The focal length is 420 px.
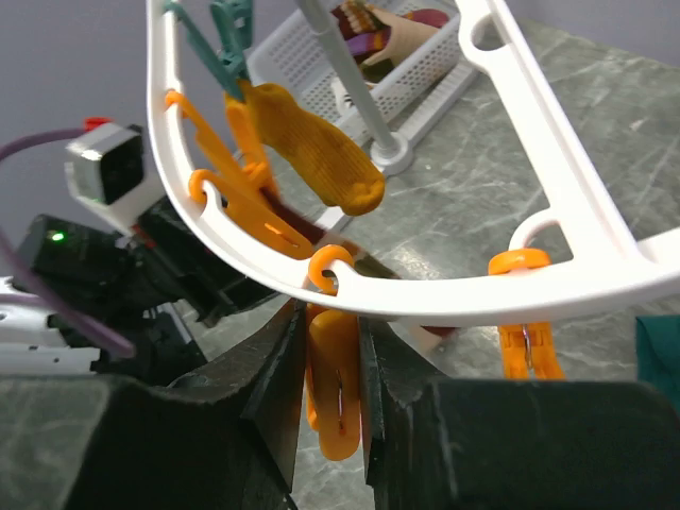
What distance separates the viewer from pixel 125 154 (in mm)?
275

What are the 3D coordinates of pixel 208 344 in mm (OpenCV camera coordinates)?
(-212, 141, 637)

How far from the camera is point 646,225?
0.45 meters

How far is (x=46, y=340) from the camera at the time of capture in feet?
1.21

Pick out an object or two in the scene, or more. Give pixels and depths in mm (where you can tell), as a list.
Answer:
- orange clip (337, 409): 133 mm
- mustard sock (317, 157)

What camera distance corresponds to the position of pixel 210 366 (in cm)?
8.4

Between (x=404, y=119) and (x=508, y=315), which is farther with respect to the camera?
(x=404, y=119)

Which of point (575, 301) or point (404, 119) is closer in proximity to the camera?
point (575, 301)

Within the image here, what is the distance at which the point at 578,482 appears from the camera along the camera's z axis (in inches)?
1.14

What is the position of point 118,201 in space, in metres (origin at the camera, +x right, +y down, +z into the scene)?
(-0.152, -0.034, 0.275)

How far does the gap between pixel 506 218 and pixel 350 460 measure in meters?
0.35

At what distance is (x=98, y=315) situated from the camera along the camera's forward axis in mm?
349

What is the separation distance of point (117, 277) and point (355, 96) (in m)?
0.32

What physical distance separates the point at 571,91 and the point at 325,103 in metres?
0.38

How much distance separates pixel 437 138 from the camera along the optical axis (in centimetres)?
60.5

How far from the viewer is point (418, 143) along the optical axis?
0.62m

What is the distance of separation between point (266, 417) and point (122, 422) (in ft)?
0.15

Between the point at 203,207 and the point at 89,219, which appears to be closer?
the point at 203,207
